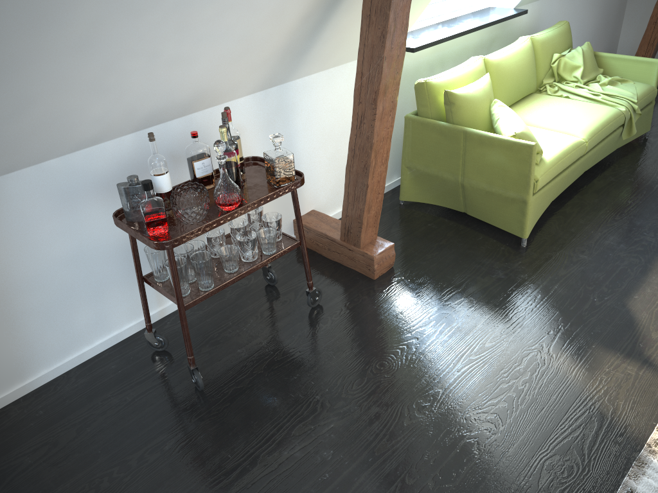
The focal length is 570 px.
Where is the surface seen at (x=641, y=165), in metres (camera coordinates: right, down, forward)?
(2.24, -0.58, 4.08)

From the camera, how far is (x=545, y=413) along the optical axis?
2.23m

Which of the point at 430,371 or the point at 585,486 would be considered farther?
the point at 430,371

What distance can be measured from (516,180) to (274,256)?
1455 mm

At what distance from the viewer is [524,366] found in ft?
8.05

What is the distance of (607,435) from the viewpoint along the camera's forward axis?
2.13m

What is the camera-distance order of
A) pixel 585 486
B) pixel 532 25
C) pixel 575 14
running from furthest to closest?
pixel 575 14 → pixel 532 25 → pixel 585 486

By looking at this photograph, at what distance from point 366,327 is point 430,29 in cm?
224

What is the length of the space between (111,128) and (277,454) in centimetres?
144

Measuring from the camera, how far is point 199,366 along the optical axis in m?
2.56

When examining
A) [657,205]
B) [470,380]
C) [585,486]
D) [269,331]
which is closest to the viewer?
[585,486]

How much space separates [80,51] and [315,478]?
164 centimetres

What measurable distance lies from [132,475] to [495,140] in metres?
2.39

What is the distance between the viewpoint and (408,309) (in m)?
2.83

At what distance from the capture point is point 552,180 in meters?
3.30

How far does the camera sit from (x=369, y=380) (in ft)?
7.98

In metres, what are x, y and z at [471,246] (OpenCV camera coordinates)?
(0.83, 0.00, 3.29)

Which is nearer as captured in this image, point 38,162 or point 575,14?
point 38,162

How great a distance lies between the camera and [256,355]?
2.60 m

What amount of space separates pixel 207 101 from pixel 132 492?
1647 millimetres

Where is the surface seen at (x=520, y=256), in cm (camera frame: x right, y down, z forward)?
(107, 6, 318)

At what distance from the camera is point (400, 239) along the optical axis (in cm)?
340

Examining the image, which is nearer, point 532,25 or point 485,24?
point 485,24
